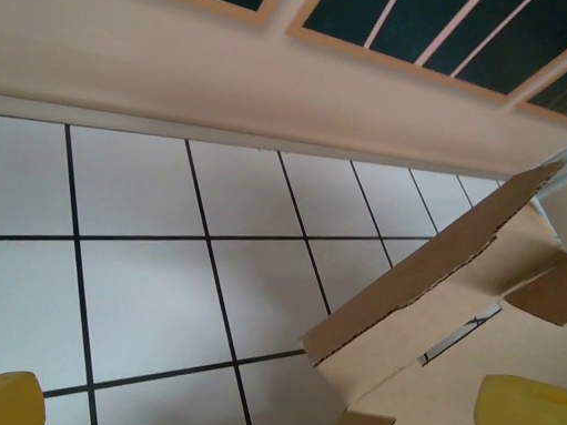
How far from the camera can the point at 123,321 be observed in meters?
0.28

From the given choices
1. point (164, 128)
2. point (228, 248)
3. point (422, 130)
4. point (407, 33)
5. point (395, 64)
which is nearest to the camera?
point (228, 248)

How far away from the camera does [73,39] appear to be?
0.31 metres

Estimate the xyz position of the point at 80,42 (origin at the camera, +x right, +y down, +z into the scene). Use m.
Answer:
(-0.148, -0.124, 0.315)

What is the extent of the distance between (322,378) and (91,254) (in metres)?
0.20

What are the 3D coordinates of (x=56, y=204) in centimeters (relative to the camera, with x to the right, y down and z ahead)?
(-15.8, -0.5, 29.5)

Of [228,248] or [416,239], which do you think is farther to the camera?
[416,239]

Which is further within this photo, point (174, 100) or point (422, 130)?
point (422, 130)

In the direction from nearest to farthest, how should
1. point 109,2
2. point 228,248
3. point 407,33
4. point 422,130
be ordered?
point 109,2 → point 228,248 → point 407,33 → point 422,130

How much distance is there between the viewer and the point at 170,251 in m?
0.33

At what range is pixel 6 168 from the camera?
288mm

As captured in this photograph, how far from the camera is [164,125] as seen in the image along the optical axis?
38.4 centimetres

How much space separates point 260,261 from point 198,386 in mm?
117

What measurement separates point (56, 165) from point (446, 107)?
1.384 feet

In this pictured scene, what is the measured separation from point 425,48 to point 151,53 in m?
0.25

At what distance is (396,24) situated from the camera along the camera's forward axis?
395mm

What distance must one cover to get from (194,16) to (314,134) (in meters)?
0.20

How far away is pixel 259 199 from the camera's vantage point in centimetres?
40.1

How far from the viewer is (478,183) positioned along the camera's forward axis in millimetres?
645

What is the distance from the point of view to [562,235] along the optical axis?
2.452ft

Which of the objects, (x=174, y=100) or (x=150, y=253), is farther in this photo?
(x=174, y=100)

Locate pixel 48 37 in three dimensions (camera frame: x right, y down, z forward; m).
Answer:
(-0.166, -0.124, 0.304)

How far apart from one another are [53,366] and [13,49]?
222 millimetres
